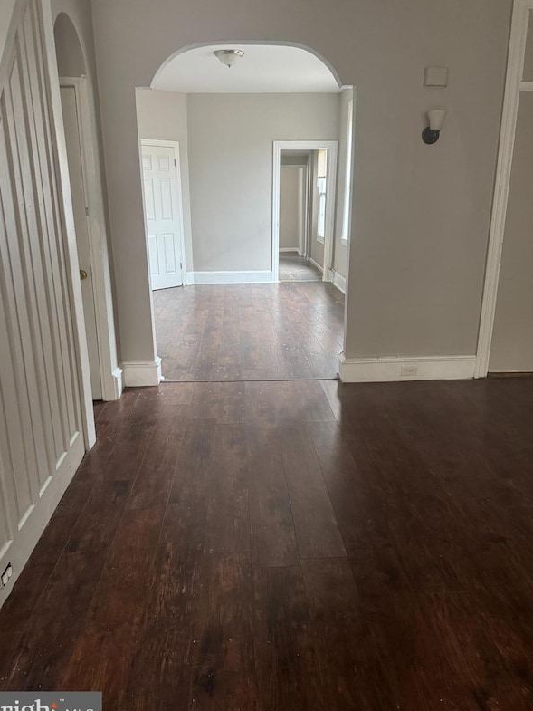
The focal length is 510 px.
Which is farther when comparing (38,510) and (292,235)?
(292,235)

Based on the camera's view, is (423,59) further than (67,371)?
Yes

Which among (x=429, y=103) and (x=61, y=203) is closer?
(x=61, y=203)

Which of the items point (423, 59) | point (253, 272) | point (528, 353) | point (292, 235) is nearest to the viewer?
point (423, 59)

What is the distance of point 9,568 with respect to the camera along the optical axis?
6.16 feet

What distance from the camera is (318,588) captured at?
1918mm

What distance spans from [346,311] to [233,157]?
5.01 meters

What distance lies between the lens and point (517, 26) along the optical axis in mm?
3267

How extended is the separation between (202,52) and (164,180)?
2551 millimetres

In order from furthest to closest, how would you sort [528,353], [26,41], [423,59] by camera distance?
[528,353]
[423,59]
[26,41]

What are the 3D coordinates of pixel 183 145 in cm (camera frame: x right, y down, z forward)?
(-126, -317, 768)

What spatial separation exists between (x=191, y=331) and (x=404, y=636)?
4042 mm

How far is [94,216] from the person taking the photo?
3.24 m

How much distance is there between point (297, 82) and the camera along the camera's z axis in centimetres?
681

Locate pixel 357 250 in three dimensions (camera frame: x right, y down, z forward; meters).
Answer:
(0.65, -0.75, 3.62)

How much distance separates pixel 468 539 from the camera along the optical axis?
2.18 meters

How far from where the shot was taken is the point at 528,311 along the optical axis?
385cm

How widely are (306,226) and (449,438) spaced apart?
29.3ft

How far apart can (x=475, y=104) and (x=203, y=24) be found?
1852mm

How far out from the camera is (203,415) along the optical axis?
3.36 m

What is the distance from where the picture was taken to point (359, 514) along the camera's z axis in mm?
2348

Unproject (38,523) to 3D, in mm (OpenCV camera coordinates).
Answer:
(-961, 705, 2172)

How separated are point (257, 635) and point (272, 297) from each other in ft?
18.7
